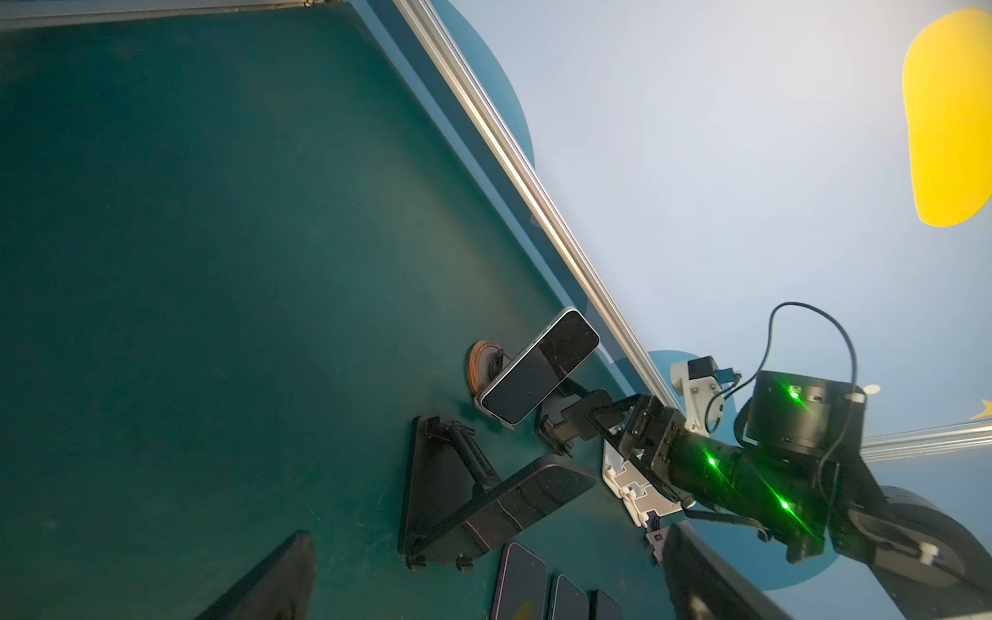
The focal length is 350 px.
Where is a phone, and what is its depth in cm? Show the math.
Position in the image: (541, 367)
Opposite edges: (492, 416), (587, 321)
Size in the image = sqrt((587 - 492)^2 + (416 - 321)^2) = 134 px
Physical size: about 14.5 cm
Depth = focal length * physical size / size in the image = 350 * 14.5 / 134 = 37.9 cm
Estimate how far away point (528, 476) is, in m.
0.223
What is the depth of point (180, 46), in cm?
27.1
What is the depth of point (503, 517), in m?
0.250
